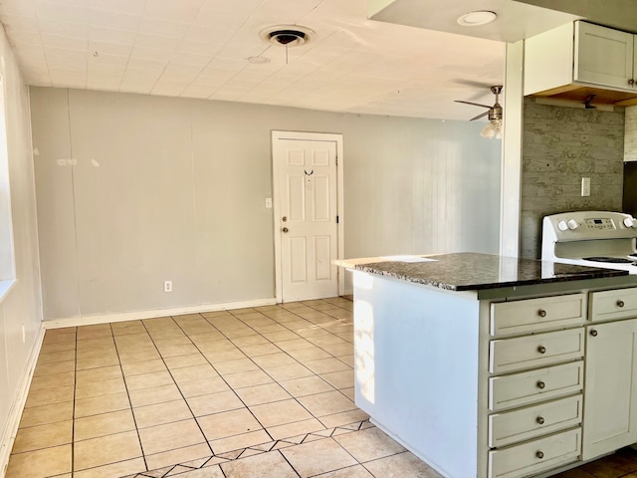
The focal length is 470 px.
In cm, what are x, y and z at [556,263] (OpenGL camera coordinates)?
(113, -12, -221)

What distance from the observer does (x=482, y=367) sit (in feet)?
5.53

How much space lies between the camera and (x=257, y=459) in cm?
212

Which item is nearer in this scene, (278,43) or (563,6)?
(563,6)

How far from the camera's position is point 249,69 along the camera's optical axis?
3.78 m

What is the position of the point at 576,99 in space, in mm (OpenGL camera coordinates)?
(1502, 813, -2717)

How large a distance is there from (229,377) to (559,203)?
236 centimetres

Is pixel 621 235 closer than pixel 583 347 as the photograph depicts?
No

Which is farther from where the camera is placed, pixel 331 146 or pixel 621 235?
pixel 331 146

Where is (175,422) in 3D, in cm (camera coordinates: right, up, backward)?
(-77, -99, -251)

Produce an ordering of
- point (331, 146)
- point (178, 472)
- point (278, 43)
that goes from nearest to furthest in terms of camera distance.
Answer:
point (178, 472) < point (278, 43) < point (331, 146)

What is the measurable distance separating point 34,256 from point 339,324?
2.78m

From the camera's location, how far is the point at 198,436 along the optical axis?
235cm

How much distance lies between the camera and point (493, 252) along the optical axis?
22.2 ft

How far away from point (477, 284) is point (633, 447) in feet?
4.32

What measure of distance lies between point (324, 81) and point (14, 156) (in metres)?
2.48

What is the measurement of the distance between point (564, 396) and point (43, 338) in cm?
405

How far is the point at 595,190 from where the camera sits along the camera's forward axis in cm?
288

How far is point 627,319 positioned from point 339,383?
1.66 metres

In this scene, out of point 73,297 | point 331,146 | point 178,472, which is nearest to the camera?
point 178,472

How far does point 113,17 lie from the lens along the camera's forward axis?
8.87 feet

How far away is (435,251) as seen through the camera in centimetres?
641

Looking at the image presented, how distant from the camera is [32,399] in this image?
9.23 feet
